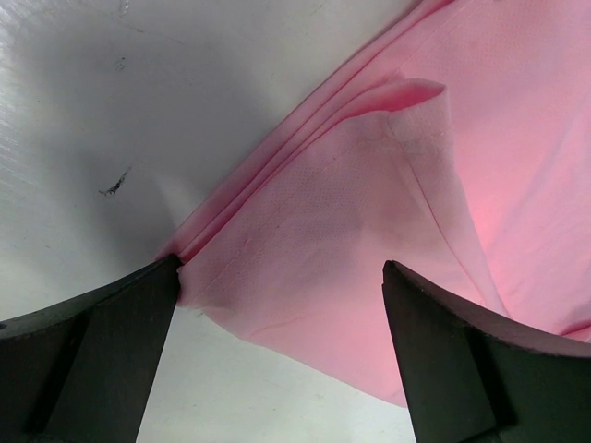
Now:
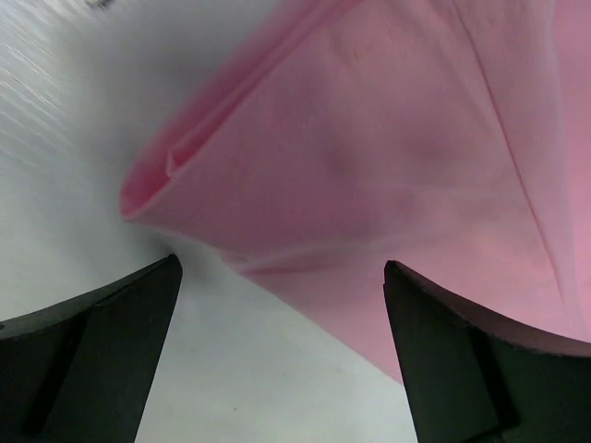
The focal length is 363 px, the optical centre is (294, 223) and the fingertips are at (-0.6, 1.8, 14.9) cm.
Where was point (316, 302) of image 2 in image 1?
[302, 346]
